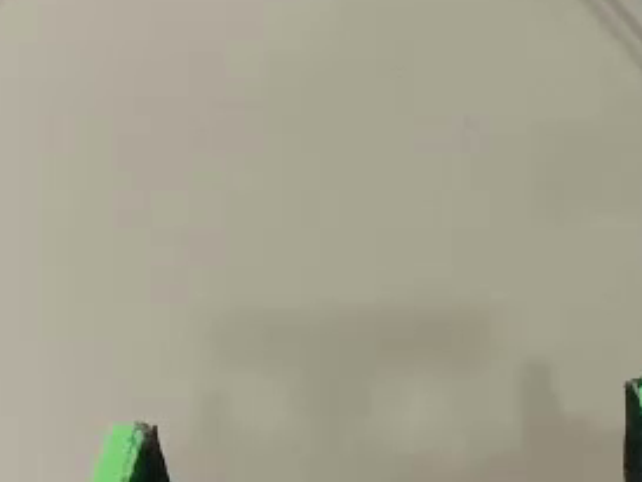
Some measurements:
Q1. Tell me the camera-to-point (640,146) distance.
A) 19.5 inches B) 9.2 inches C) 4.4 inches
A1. B

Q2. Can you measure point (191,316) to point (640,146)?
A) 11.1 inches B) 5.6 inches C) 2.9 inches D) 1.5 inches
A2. B

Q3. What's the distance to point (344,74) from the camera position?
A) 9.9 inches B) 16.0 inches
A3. A

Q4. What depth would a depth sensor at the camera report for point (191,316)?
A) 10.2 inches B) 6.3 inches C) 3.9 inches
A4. A

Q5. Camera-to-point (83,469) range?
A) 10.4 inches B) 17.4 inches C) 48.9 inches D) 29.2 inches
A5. A

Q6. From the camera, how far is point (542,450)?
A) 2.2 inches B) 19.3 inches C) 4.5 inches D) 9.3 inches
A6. D

